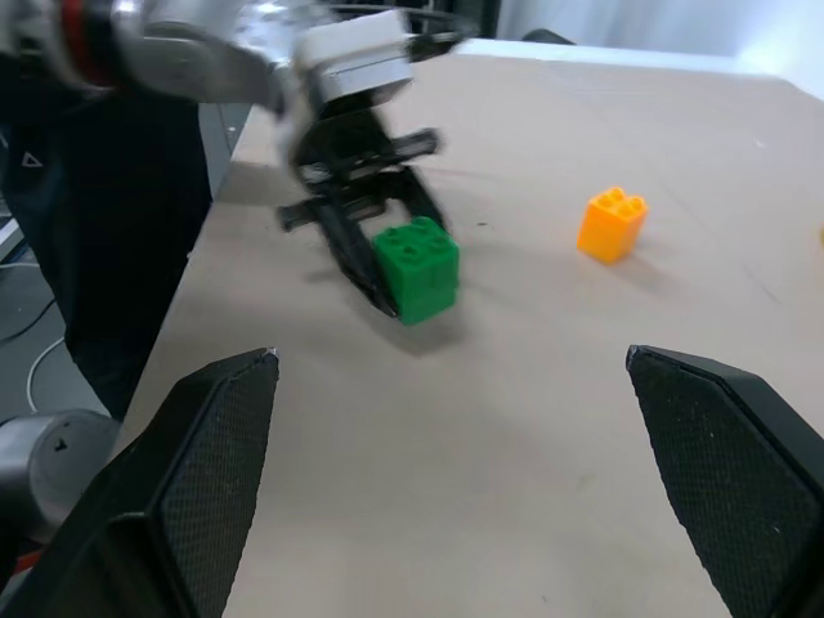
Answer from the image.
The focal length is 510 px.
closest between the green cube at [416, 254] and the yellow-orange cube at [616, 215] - The green cube.
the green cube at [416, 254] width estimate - 4.0 cm.
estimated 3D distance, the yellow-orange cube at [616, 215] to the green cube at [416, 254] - 15.8 cm.
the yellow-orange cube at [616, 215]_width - 3.9 cm.
